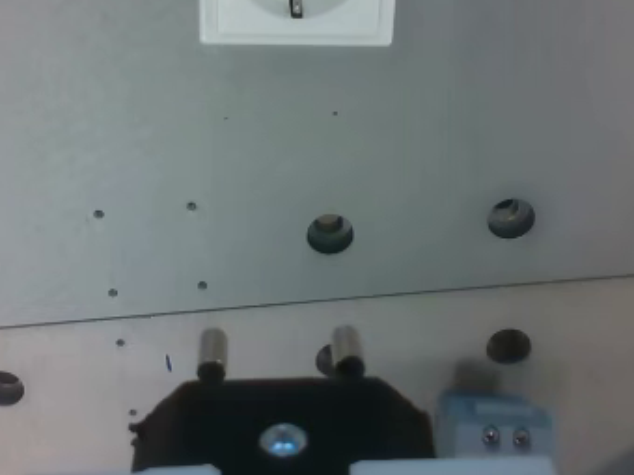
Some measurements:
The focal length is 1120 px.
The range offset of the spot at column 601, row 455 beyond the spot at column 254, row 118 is 8.7 cm.
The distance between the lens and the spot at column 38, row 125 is 41.2 cm.
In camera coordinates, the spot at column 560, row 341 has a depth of 47.1 cm.
